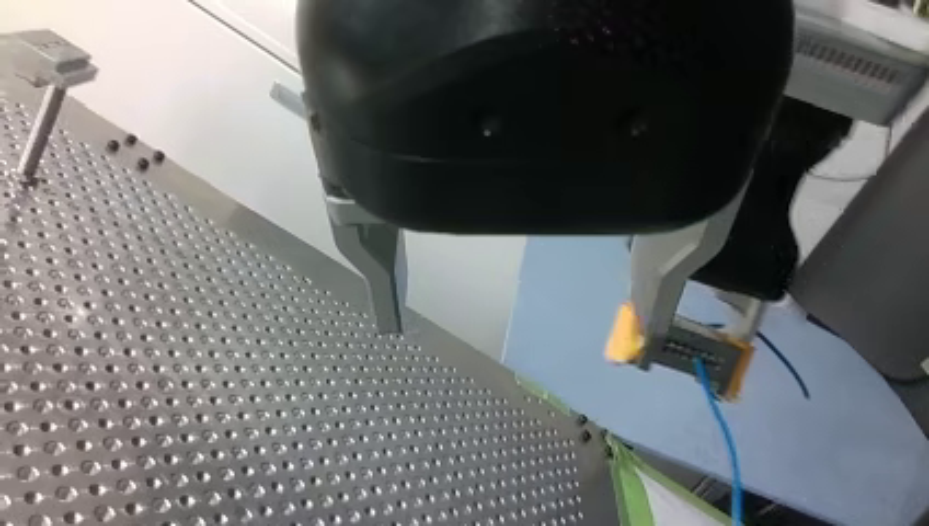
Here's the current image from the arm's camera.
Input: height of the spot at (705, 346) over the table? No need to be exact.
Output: It's 229 mm up.
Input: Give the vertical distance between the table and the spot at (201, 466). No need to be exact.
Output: It's 0 mm up.
